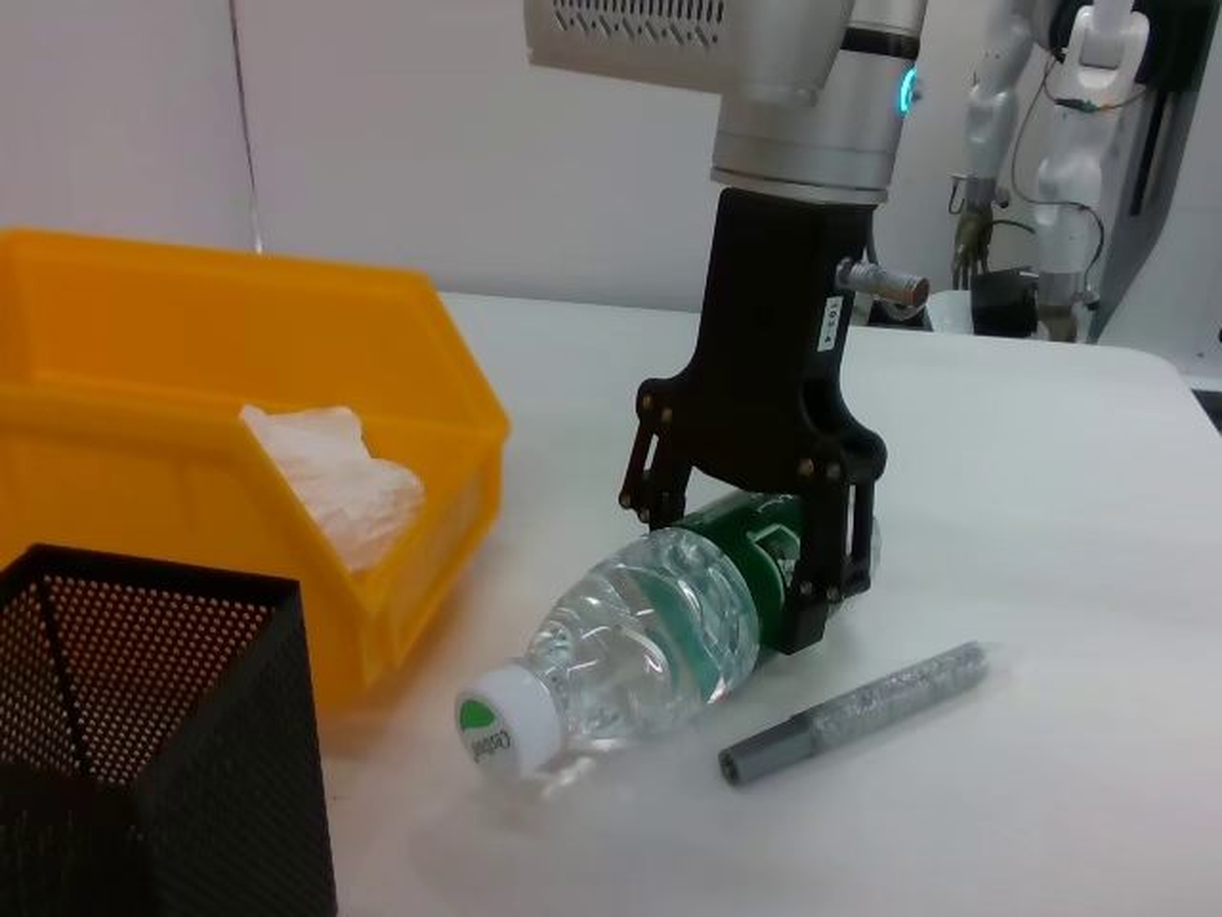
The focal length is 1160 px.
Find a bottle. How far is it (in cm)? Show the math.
Position in the image: (631, 648)
Opposite edges: (594, 566), (693, 715)
Size in the image = √((693 - 594)² + (715 - 566)²) = 179 px
Real size ≈ 5.7 cm
Depth = focal length · real size / size in the image = 1160 · 5.7 / 179 = 36.9 cm
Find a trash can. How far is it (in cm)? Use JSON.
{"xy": [230, 342], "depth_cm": 47.2}
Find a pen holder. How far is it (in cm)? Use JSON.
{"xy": [153, 725], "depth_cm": 30.7}
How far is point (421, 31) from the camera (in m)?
0.730
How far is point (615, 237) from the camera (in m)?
0.771
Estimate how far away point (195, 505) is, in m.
0.352
